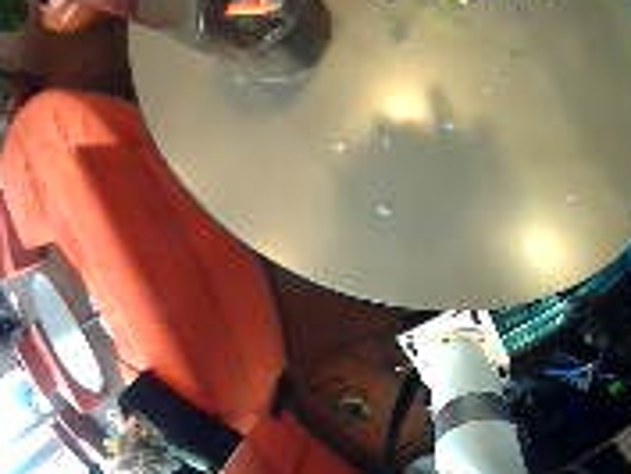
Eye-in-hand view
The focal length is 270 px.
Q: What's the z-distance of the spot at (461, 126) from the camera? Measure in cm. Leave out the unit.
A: 24
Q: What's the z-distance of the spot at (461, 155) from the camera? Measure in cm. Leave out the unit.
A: 25
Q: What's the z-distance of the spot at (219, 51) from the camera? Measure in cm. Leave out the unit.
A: 18
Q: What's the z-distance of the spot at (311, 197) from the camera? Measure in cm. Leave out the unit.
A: 30
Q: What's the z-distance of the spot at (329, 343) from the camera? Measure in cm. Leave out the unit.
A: 120
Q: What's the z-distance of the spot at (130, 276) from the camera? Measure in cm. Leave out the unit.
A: 60
